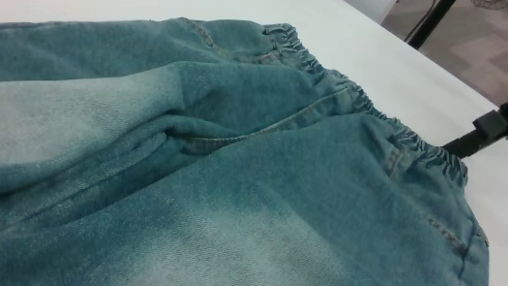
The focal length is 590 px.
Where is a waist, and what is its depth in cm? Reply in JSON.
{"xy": [353, 99], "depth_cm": 51.2}
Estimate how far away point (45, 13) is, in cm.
44.7
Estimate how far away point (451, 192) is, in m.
0.47
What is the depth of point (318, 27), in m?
0.72
